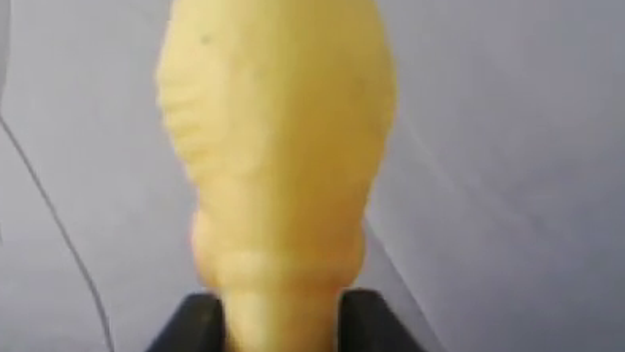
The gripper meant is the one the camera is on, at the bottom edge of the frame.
To reach the rubber chicken, how far do I go left or right, up or down, forward or back, in inches? Number only. Count left and up and forward as positive.
[0.0, 1.8, -0.3]
